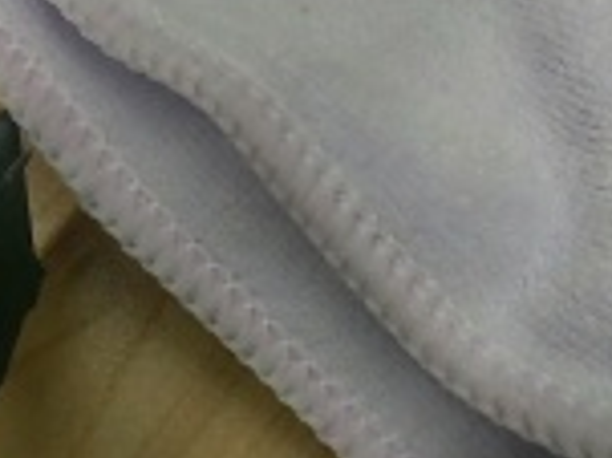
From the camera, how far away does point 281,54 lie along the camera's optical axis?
0.297ft

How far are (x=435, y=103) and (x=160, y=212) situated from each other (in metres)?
0.033

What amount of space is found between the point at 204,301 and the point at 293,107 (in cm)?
2.1

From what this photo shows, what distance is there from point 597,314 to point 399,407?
0.022 m

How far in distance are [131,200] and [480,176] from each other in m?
0.036

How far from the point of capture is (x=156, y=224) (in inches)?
3.34

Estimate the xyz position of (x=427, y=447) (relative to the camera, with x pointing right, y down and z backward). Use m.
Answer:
(0.012, 0.021, -0.087)

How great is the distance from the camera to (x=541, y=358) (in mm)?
83

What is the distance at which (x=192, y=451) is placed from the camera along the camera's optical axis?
0.326 ft

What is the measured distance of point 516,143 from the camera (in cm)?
9.6

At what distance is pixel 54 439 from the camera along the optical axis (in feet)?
0.322

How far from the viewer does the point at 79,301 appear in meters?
0.104

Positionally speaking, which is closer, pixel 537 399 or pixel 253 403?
pixel 537 399

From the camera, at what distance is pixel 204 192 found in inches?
3.43

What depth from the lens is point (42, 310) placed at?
0.103 meters

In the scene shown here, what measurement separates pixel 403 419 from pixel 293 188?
2.5 centimetres

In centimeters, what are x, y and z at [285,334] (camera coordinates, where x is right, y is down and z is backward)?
(-0.2, 1.0, -8.6)

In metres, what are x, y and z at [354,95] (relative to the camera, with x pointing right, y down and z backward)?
(0.005, -0.014, -0.092)

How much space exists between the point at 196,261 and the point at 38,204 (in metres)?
0.026
